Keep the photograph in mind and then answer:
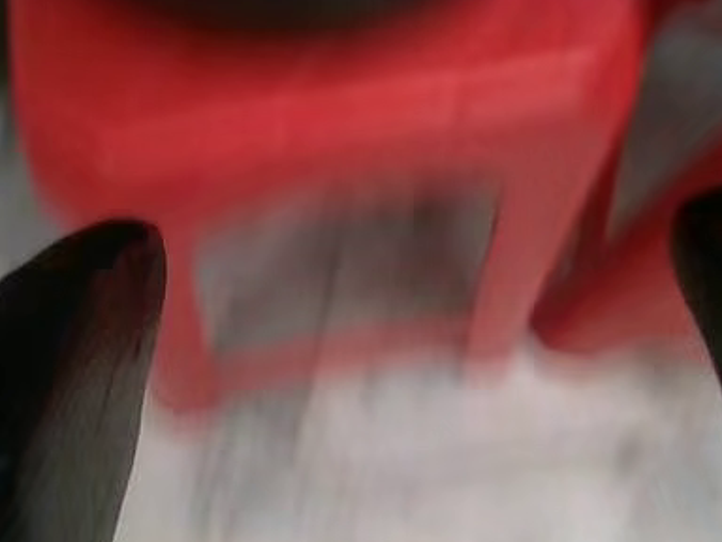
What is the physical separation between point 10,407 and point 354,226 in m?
0.68

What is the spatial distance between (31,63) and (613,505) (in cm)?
57.8

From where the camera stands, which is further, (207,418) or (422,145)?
(207,418)

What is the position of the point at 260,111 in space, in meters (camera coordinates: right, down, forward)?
(-0.040, -0.062, 0.292)

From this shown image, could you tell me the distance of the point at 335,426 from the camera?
67.2 cm

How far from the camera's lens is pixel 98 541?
0.08 meters

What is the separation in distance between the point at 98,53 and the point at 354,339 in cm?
44.3

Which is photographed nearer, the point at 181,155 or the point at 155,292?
the point at 155,292

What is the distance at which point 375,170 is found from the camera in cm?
33.6

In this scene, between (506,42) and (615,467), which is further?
(615,467)

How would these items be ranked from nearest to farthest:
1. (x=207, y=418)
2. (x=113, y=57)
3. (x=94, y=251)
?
(x=94, y=251) < (x=113, y=57) < (x=207, y=418)

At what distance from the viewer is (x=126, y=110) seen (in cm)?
29.1

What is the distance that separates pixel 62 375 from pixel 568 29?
28.8 cm

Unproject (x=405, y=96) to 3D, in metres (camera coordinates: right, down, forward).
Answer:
(0.017, -0.068, 0.298)

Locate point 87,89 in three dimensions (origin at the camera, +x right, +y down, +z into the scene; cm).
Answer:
(-11.0, -7.3, 29.4)

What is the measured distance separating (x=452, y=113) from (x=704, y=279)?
8.76 inches

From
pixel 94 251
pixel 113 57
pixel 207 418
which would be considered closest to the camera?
pixel 94 251

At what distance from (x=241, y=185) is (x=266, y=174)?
13mm

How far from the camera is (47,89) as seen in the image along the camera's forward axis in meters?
0.30

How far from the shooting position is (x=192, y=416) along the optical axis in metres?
0.62

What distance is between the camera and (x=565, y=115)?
326mm

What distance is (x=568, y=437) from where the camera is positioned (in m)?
0.68

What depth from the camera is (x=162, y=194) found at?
321 millimetres
